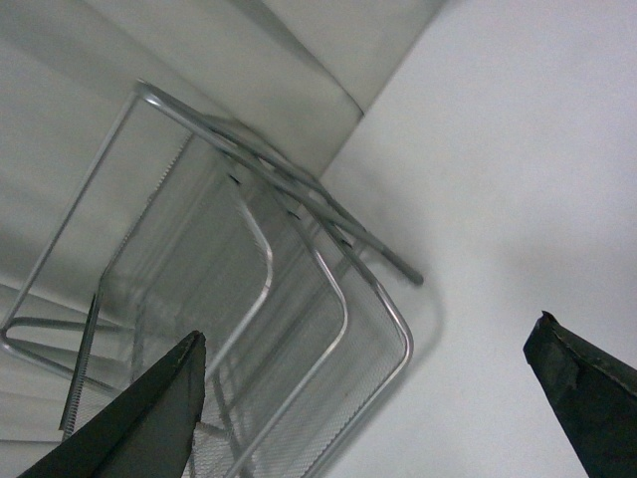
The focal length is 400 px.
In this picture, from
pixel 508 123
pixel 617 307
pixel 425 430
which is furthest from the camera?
pixel 508 123

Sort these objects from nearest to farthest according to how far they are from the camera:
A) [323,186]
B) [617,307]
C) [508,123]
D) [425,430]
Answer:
[617,307]
[425,430]
[508,123]
[323,186]

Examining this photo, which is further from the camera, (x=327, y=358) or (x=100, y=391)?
(x=100, y=391)

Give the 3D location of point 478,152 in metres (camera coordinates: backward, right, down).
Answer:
(-0.387, 0.156, -0.089)

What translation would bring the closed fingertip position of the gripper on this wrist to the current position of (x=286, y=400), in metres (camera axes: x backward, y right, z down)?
(-0.181, -0.031, 0.089)

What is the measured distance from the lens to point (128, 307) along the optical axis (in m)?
0.52

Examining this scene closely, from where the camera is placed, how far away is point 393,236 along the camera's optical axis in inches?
16.75

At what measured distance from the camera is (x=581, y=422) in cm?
8.3

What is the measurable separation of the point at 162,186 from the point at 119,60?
147mm

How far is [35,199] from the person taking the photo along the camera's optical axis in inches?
17.66

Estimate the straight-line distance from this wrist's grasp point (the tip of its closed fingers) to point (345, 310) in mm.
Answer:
164

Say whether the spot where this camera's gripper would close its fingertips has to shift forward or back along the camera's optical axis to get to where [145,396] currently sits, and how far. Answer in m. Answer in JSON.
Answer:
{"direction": "back", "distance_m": 0.026}

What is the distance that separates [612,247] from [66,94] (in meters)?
0.51

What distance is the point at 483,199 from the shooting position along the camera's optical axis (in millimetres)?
358

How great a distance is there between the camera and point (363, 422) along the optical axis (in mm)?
348

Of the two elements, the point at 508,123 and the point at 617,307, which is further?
the point at 508,123

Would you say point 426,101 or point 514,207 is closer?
point 514,207

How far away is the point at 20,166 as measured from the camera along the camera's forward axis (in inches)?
16.89

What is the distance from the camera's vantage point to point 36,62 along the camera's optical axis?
39.3cm

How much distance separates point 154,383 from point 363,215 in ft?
1.36

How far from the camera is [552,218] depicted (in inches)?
11.90

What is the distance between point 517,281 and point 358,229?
152 millimetres

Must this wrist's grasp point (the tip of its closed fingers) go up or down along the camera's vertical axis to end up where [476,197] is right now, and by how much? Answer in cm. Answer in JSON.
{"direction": "up", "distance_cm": 6.5}

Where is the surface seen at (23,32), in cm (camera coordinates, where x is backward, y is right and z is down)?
(-37.9, -28.5, -20.4)

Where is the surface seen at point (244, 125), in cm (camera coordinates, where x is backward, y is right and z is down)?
(-49.9, -9.4, -14.9)

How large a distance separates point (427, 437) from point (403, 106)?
387mm

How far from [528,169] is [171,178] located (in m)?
0.40
